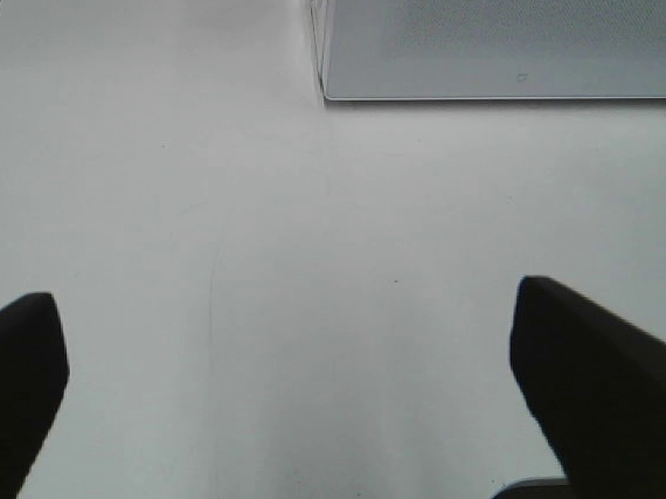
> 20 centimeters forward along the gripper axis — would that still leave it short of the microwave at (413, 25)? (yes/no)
Yes
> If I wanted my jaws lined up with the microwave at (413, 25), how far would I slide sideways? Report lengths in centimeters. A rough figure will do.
11 centimeters to the right
